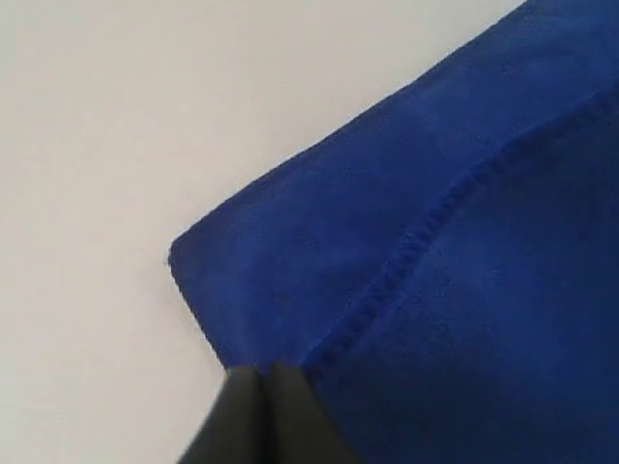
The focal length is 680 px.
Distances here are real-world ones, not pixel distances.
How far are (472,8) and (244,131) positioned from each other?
0.401 feet

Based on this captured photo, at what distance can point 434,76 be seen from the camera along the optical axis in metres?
0.31

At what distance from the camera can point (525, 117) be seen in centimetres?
29.0

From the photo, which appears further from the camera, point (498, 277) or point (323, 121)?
point (323, 121)

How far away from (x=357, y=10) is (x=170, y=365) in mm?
196

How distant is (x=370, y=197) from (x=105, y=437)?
150 mm

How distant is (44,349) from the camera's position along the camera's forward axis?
0.30m

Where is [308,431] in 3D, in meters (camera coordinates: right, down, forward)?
(0.000, 0.027, 0.092)

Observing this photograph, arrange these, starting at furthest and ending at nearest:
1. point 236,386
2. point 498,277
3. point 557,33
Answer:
point 557,33
point 498,277
point 236,386

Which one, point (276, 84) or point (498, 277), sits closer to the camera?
point (498, 277)

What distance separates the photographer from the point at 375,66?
0.33 m

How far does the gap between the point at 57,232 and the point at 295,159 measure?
120 millimetres

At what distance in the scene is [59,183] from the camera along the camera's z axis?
0.33 m

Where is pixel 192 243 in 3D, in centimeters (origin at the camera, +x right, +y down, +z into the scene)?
(-5.2, 0.5, 29.6)

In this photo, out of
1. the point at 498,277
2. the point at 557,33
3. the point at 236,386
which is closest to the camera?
the point at 236,386

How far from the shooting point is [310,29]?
0.34 m

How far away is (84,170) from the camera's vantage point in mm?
330

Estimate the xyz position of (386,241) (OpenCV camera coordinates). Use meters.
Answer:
(0.031, 0.004, 0.279)

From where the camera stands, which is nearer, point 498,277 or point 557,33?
point 498,277

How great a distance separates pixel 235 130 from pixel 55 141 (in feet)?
0.31

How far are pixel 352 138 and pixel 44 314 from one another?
0.529 ft

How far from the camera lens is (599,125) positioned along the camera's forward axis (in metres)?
0.28

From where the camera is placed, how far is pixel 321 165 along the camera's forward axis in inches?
11.81
